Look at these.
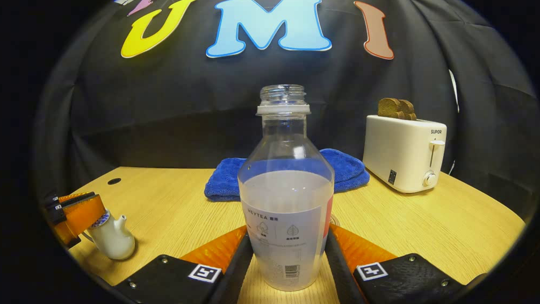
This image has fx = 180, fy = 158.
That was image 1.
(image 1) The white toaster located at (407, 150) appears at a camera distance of 24.1 cm.
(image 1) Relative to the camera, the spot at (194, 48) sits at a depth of 39.0 cm.
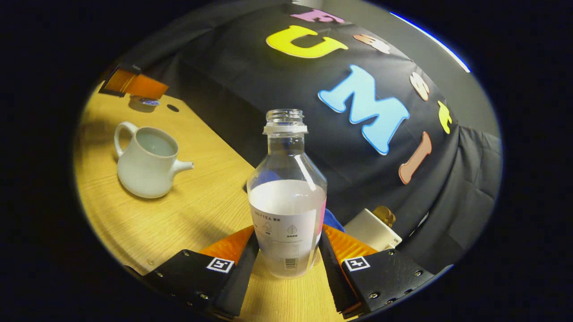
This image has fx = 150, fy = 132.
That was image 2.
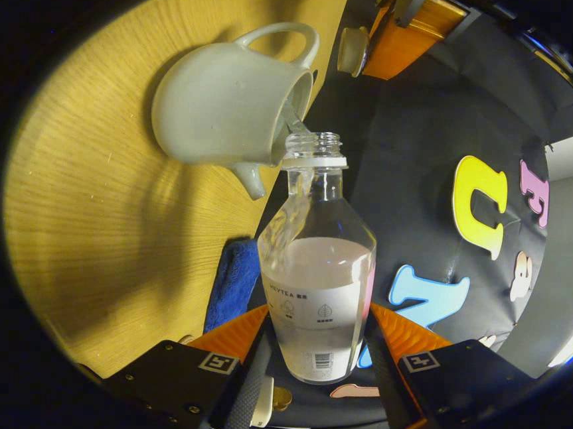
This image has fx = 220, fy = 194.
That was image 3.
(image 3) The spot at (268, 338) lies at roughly 10.7 cm from the camera.
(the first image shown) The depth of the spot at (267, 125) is 10.2 cm.
